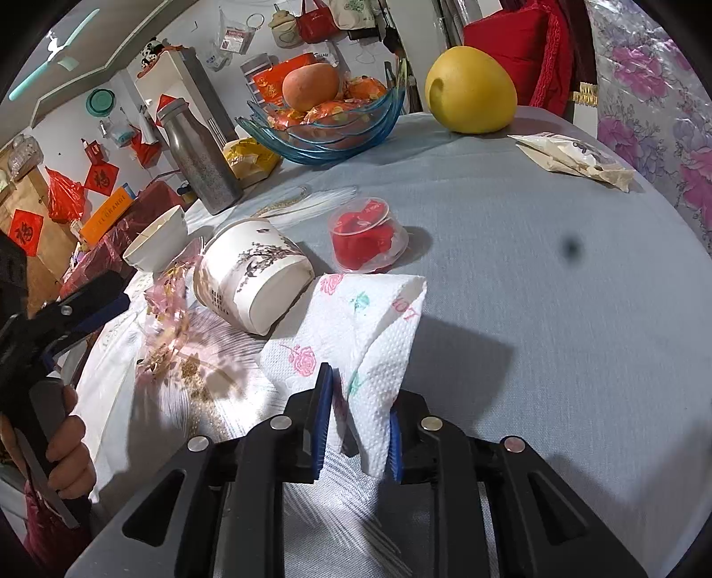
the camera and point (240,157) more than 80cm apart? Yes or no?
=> no
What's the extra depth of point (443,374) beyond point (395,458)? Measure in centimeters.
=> That's about 5.3cm.
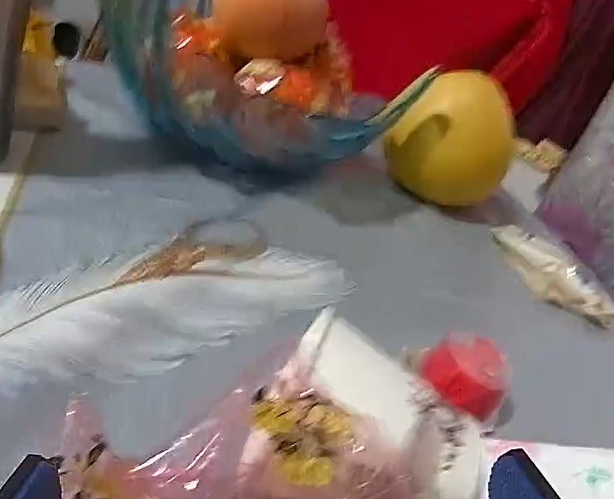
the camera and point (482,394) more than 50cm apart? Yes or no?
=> no
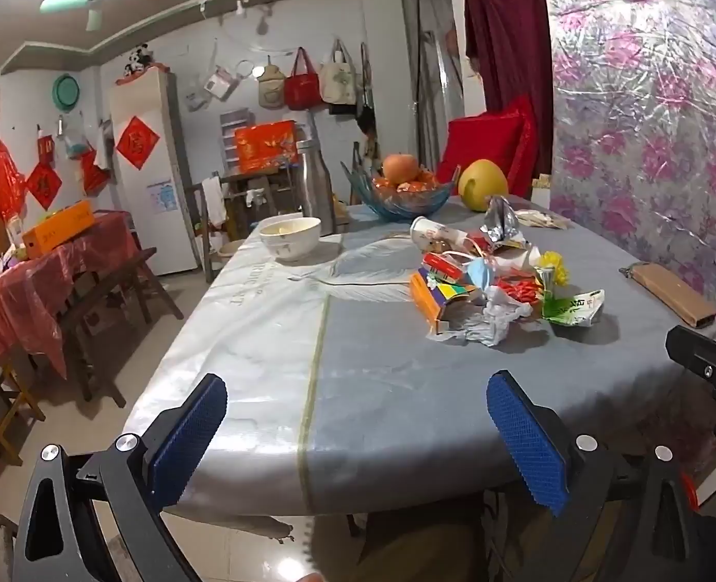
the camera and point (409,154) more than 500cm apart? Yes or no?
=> no
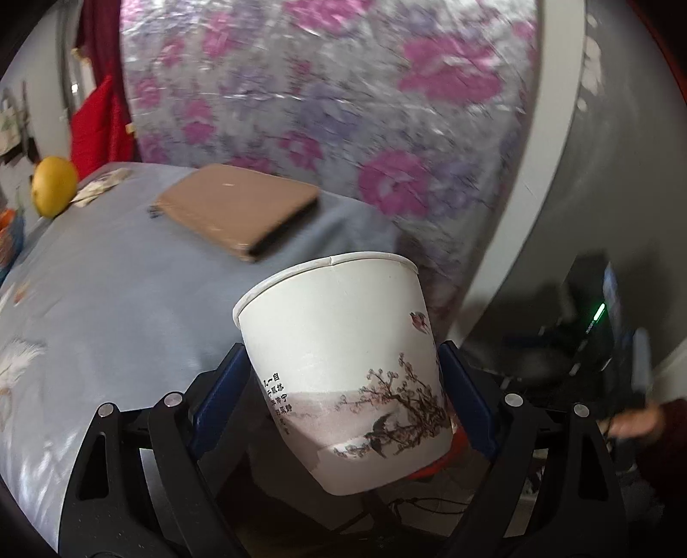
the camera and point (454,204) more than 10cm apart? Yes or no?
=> yes
